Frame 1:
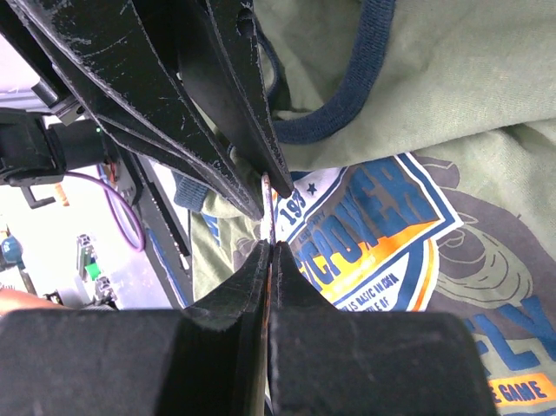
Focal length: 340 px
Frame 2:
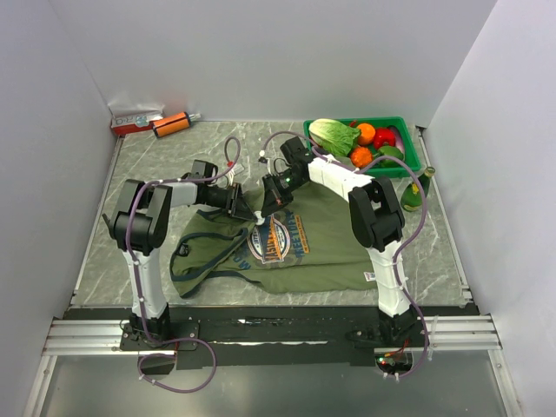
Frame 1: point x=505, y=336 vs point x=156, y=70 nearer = point x=156, y=70
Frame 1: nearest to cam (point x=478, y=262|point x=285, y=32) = point x=478, y=262
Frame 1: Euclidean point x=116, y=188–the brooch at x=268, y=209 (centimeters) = 43.7
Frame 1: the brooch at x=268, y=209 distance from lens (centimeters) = 14.6
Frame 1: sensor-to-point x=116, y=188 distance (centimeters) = 50.7
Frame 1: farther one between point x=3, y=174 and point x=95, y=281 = point x=95, y=281
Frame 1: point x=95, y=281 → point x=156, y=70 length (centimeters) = 86.6
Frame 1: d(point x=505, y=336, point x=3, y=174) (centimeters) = 46.8
